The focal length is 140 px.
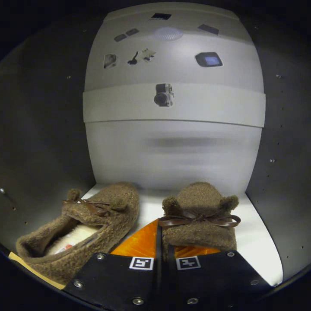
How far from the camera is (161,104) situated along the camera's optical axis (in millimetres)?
214

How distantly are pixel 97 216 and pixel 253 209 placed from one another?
241 millimetres

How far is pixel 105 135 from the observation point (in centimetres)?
25.0

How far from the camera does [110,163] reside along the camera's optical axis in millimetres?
271

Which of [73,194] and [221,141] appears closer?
[73,194]

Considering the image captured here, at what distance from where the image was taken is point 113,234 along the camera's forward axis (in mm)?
118

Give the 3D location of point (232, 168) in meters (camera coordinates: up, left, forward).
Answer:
(-0.025, -0.140, 0.228)

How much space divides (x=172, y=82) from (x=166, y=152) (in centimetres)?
13.5

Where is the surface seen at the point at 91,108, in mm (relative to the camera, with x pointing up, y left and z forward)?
(101, 120, 234)

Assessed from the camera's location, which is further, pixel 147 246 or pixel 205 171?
pixel 205 171

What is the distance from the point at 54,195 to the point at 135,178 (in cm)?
15.9

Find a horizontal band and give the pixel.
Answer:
(214, 106)

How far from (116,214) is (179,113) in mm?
186

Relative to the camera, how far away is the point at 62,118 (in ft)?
0.616

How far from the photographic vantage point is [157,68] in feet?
0.637

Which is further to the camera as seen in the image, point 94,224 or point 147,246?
point 94,224

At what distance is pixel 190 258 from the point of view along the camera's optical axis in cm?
5.9

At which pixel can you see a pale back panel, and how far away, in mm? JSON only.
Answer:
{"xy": [172, 155], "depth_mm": 241}

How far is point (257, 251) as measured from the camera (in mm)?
101
